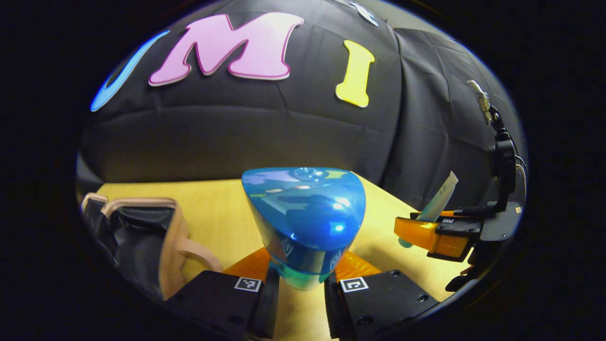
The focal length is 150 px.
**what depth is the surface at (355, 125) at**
47.4 centimeters

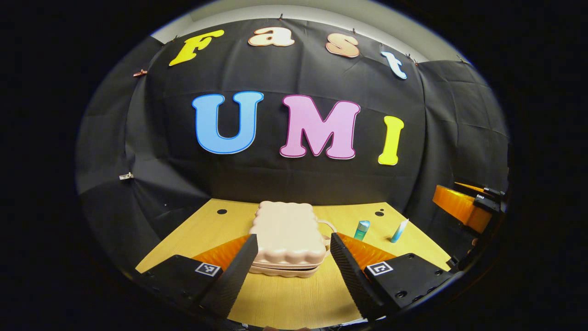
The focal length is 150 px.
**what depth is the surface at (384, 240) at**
48.4 centimeters

